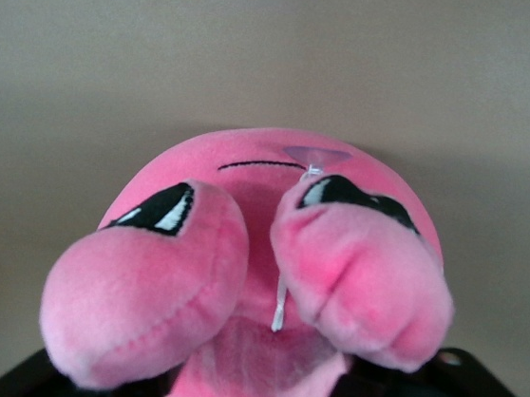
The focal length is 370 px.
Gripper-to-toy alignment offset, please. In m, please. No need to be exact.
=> Left by 0.01 m / up by 0.04 m.
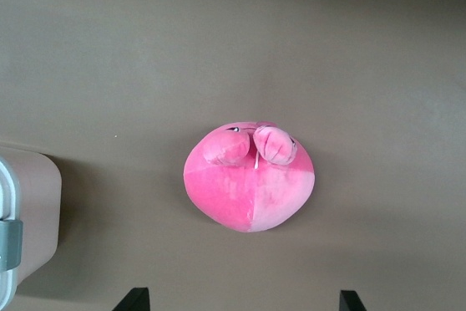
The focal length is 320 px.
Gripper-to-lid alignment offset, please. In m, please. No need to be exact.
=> Left by 0.31 m / up by 0.02 m.
